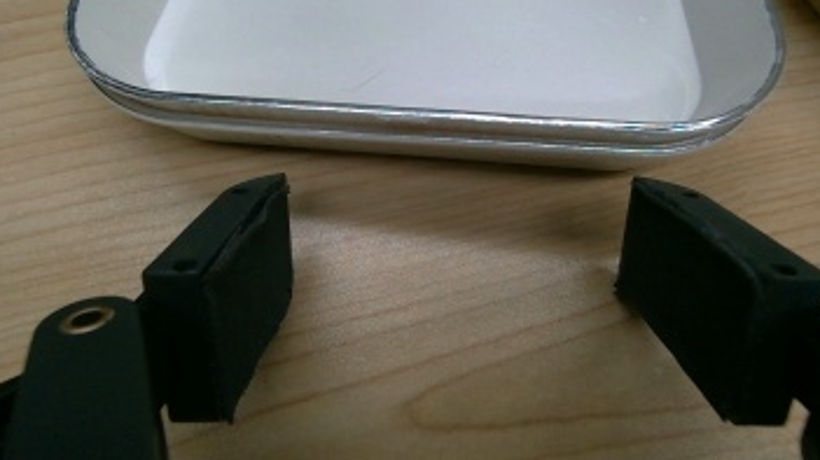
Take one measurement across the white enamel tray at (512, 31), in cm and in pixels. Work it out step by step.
True span ≈ 14.8 cm
Edges: (68, 33), (779, 33)
Apparent span = 779 − 68 = 711 px
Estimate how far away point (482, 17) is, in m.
0.13
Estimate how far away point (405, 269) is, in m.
0.11
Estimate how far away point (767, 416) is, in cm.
6.5
